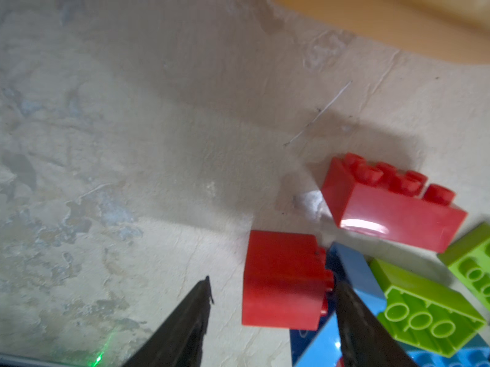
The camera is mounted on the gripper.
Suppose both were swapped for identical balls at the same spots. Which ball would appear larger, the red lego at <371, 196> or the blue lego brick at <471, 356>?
the red lego
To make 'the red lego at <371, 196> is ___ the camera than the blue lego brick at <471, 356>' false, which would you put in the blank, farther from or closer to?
farther from
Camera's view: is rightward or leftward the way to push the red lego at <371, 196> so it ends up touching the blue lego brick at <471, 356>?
rightward
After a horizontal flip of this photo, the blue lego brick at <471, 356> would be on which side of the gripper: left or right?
left
